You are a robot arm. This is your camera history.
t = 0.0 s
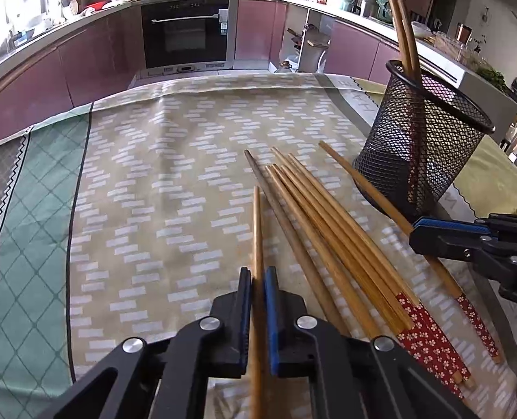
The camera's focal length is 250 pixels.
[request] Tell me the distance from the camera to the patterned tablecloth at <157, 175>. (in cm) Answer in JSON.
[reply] {"answer_cm": 17.1}
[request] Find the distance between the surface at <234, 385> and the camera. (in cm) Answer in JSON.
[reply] {"answer_cm": 9.5}
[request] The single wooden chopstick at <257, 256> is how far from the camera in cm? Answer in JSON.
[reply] {"answer_cm": 13.6}
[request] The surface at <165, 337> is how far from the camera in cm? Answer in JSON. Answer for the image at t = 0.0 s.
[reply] {"answer_cm": 10.6}
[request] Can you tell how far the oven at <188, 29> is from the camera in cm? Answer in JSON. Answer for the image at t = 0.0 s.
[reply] {"answer_cm": 167.4}
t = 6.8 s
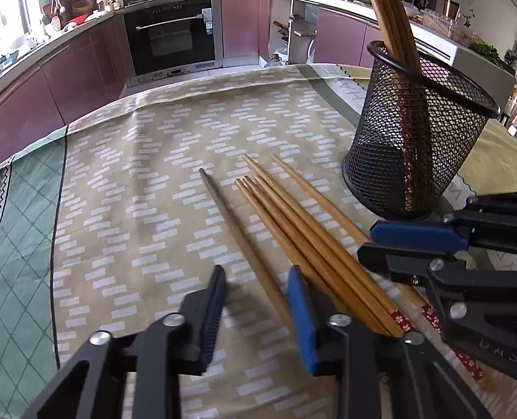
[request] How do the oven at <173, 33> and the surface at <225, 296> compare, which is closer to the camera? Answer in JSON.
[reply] {"answer": "surface at <225, 296>"}
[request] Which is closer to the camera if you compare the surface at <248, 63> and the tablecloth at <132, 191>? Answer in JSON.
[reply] {"answer": "tablecloth at <132, 191>"}
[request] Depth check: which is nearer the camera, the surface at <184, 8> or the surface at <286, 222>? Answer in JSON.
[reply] {"answer": "surface at <286, 222>"}
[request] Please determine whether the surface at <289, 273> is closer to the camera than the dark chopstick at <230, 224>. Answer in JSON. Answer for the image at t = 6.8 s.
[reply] {"answer": true}
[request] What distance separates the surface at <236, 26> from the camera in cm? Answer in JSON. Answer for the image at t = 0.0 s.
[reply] {"answer_cm": 174.6}
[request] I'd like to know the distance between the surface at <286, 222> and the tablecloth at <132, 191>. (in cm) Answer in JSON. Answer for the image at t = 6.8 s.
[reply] {"answer_cm": 10.7}
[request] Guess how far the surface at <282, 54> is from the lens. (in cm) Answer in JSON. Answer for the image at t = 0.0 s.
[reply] {"answer_cm": 178.6}
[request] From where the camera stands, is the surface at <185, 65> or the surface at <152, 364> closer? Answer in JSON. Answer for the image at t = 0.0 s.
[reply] {"answer": "surface at <152, 364>"}
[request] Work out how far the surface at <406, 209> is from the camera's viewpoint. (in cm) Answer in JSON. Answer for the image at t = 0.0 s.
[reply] {"answer_cm": 16.1}
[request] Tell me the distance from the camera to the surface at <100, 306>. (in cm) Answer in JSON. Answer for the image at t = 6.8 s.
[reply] {"answer_cm": 11.1}
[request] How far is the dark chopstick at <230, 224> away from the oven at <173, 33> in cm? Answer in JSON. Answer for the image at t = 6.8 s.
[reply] {"answer_cm": 223.9}
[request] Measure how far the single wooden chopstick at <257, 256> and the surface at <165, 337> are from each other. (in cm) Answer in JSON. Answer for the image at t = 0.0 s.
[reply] {"answer_cm": 6.6}
